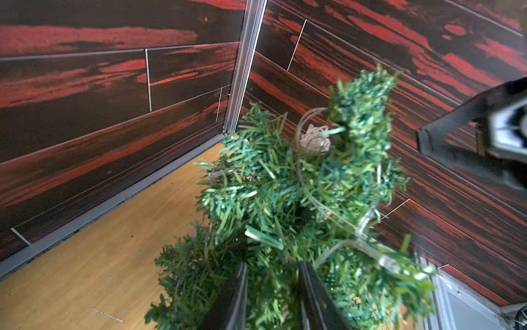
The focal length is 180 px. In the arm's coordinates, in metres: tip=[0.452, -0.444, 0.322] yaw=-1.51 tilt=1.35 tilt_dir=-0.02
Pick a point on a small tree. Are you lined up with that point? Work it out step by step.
Small tree: at (289, 198)
Where the gripper would land, going straight down: below the picture
Gap right in the picture ≈ 0.012 m
Gap up in the picture ≈ 0.041 m
Picture right, in the arm's axes = (cos(yaw), sin(yaw)) = (cos(-1.51), sin(-1.51)) = (0.061, -0.998)
Picture up, in the arm's axes = (-sin(yaw), cos(yaw)) = (0.998, 0.061)
Move = gap right × picture right + gap up × picture up = 0.012 × (0.061, -0.998) + 0.041 × (0.998, 0.061) = (0.042, -0.009) m
Goal = tip + move = (0.452, -0.444) + (0.042, -0.009) = (0.494, -0.453) m
Length of the move = √(0.042² + (-0.009)²) = 0.043 m
Lined up (within 0.02 m)? 0.043 ≥ 0.02, so no
